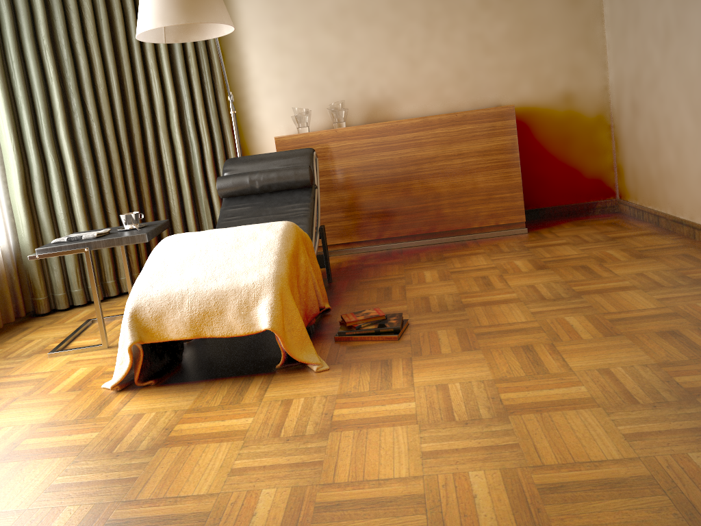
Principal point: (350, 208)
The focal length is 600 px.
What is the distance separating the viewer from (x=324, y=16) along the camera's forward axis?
4.55m

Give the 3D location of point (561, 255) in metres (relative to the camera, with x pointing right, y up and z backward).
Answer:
(1.22, -0.27, -3.50)

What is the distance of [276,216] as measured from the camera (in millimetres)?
3435

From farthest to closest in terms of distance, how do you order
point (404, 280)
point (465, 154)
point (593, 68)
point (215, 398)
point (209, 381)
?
point (593, 68)
point (465, 154)
point (404, 280)
point (209, 381)
point (215, 398)

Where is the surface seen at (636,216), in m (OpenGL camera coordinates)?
(2.02, -0.05, -4.27)

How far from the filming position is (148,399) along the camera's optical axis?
2.20 meters

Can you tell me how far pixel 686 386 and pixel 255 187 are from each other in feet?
7.98

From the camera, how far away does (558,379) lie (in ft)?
6.31

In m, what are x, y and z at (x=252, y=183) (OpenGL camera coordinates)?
(-0.57, 0.15, -3.53)

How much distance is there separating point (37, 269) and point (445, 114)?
2783 mm

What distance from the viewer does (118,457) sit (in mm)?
1798

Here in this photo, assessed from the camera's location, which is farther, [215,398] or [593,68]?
[593,68]

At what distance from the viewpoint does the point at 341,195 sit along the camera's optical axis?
168 inches

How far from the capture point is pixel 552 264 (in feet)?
10.9

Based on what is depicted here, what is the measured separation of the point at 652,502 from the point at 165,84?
3.81 metres

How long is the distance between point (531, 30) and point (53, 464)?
4.04 m

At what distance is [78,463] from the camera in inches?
70.8

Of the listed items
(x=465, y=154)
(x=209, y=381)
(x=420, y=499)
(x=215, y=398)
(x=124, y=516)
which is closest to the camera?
(x=420, y=499)

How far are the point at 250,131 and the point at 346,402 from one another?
310 cm

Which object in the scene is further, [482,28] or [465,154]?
[482,28]

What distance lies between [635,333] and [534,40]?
2.85 m

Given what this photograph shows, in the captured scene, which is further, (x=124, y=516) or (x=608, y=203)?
(x=608, y=203)

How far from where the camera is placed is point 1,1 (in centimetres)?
350
